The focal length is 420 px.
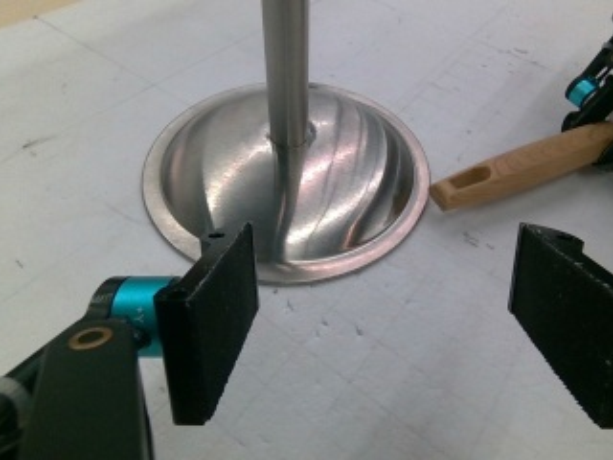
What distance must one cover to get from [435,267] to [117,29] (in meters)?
0.28

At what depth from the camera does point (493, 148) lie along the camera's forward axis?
0.785 ft

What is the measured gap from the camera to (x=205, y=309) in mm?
78

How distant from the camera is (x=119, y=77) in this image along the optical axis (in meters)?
0.28

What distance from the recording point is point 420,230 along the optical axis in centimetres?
20.0

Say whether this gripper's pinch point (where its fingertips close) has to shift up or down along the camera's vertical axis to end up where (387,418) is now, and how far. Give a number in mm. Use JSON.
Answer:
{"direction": "down", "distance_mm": 61}

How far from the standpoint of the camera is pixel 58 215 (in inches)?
8.12

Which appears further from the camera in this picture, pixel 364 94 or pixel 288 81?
pixel 364 94

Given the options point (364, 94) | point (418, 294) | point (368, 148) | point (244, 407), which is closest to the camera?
point (244, 407)

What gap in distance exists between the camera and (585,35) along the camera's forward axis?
33.1 cm

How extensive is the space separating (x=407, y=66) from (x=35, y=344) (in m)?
0.27

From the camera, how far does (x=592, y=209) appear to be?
8.25 inches

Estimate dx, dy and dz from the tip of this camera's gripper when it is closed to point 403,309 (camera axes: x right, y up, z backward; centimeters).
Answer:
(2.1, -2.6, -6.2)

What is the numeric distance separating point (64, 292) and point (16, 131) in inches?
4.63

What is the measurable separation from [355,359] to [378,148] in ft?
0.39

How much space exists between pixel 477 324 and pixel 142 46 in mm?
283

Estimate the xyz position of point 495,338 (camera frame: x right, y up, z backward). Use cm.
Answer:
(7.8, -4.5, -16.6)

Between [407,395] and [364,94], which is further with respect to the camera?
[364,94]

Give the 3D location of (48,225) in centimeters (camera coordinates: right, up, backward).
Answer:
(-11.8, 0.2, -20.2)

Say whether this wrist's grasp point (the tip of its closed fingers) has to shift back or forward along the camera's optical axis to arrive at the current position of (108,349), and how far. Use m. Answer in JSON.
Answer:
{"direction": "back", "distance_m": 0.045}

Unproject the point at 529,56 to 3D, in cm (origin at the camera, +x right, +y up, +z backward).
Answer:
(17.3, 13.5, -30.6)

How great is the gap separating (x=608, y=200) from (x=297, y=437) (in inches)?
8.00

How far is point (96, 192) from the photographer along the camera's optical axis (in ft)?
0.70

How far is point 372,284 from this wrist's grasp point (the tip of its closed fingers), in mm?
72

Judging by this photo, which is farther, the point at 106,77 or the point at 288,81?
the point at 106,77

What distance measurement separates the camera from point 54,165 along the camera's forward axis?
0.744ft

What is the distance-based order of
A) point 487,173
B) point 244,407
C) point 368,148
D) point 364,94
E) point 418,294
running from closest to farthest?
point 244,407 → point 418,294 → point 487,173 → point 368,148 → point 364,94
